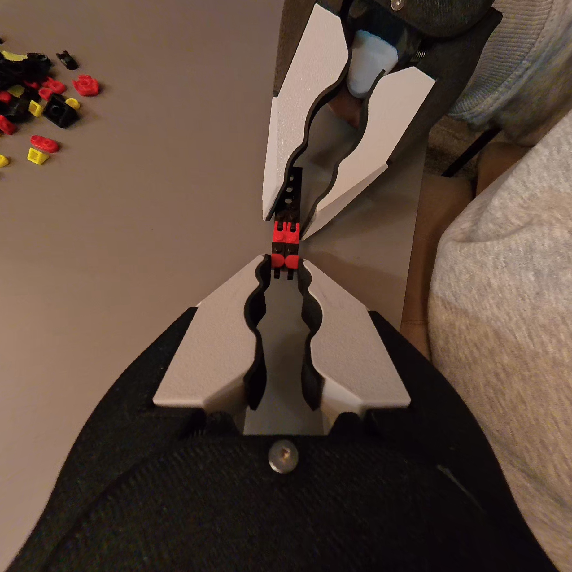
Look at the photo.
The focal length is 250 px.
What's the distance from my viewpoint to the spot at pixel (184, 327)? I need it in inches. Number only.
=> 3.4
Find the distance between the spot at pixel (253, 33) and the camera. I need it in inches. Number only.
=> 9.2
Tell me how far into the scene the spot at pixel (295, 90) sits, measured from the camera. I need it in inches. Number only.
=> 5.0
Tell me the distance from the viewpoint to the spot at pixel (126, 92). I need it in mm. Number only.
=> 194
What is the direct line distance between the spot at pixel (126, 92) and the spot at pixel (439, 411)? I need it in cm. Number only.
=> 27.6
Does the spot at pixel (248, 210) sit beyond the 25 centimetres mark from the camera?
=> no
